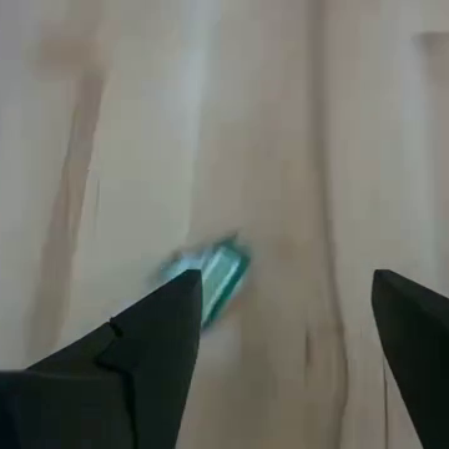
remaining gripper advance to the green-and-white Stevia packet at pixel <213, 277> - 2.1 cm
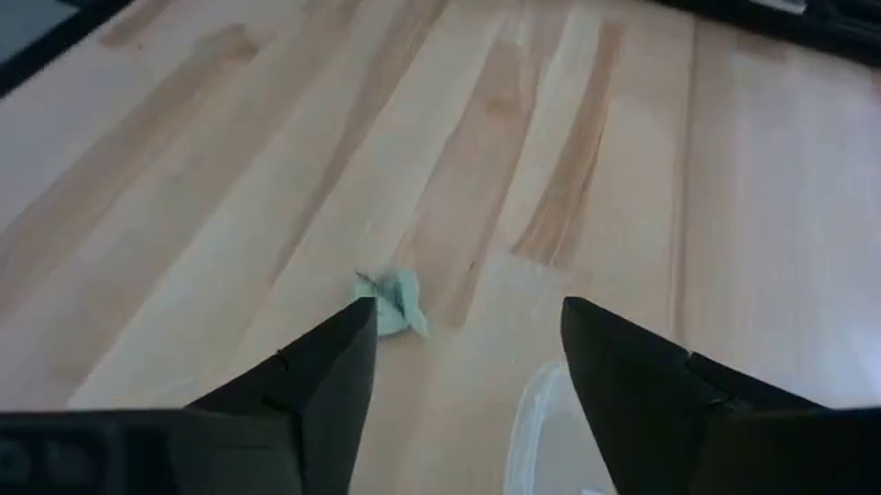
remaining gripper advance to the crumpled packet at pixel <390, 303> - 7.9 cm
